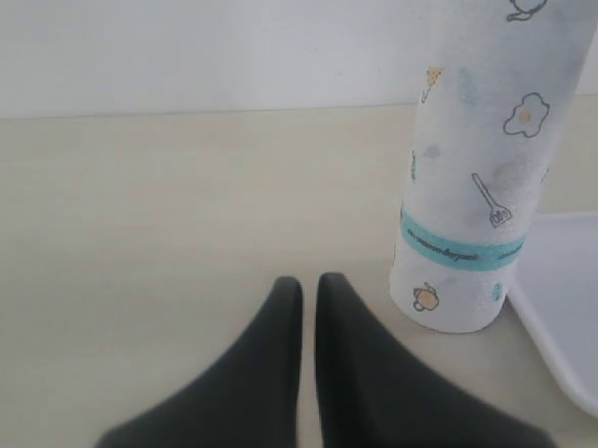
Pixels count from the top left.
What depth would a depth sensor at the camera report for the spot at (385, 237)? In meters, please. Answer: 0.428
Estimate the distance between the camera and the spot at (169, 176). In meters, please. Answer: 0.520
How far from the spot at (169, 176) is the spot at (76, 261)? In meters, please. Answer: 0.141
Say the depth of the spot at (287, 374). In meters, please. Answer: 0.075
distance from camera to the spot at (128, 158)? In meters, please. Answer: 0.555
